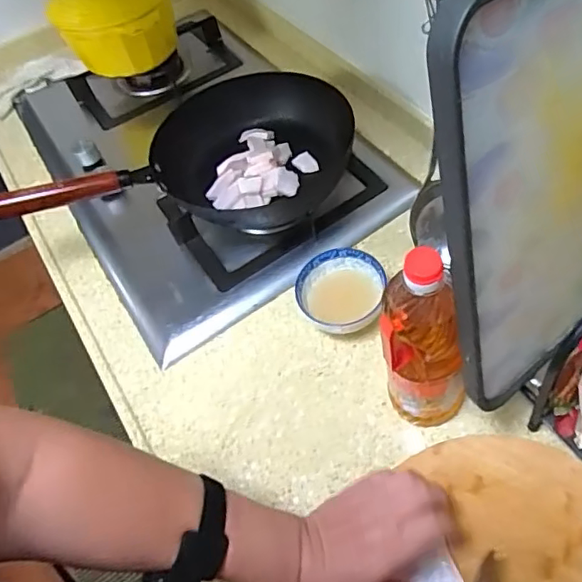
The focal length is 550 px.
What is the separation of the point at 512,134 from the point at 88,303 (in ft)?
2.094

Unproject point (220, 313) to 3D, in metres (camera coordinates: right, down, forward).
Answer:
(-0.086, 0.023, 0.761)

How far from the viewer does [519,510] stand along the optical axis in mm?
545

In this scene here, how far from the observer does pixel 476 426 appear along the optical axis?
61.2 centimetres

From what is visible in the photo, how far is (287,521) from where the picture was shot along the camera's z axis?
19.58 inches

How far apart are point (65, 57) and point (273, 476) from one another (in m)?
0.937

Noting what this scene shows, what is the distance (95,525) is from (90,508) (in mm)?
12

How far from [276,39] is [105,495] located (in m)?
0.898

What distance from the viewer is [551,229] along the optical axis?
1.359 feet

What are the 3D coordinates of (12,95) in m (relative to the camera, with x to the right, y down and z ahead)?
(-0.521, -0.383, 1.100)

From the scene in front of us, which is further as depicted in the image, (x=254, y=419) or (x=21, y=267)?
(x=21, y=267)

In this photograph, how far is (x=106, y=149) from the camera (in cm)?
105.1

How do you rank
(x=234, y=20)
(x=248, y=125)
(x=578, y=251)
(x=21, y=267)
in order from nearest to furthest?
(x=578, y=251)
(x=248, y=125)
(x=234, y=20)
(x=21, y=267)

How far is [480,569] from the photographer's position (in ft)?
1.744

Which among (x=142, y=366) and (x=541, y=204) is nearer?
(x=541, y=204)

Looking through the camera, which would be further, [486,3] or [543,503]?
[543,503]

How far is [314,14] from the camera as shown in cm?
129.7

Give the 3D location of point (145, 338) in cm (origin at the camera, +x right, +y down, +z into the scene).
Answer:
(-18.1, 5.3, 77.0)

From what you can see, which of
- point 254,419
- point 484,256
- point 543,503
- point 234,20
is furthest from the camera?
point 234,20

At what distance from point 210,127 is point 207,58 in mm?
375

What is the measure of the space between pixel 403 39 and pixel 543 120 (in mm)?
1076

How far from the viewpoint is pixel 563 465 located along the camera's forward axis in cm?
55.6

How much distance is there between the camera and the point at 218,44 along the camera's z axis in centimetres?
109.3
